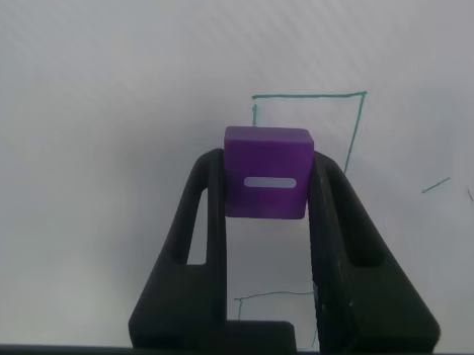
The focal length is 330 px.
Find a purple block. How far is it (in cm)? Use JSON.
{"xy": [268, 152], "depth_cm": 10.9}
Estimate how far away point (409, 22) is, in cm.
12.3
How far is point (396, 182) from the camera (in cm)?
15.4
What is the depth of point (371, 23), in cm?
12.3
